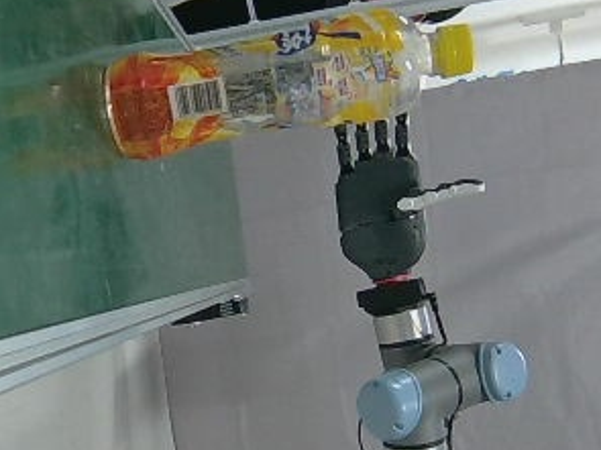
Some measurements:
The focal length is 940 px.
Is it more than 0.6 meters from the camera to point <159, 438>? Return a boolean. true
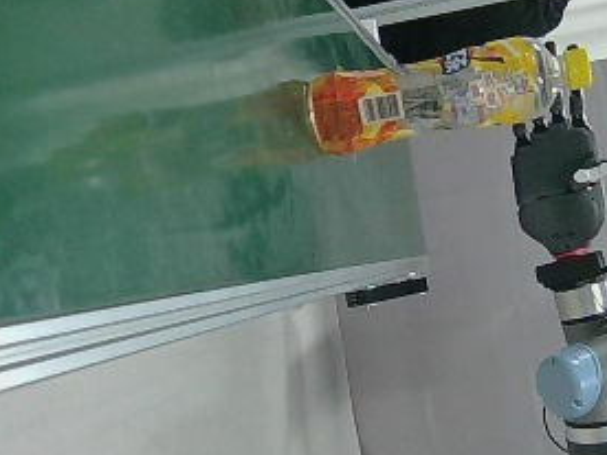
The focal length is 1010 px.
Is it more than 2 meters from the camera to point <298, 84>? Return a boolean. false
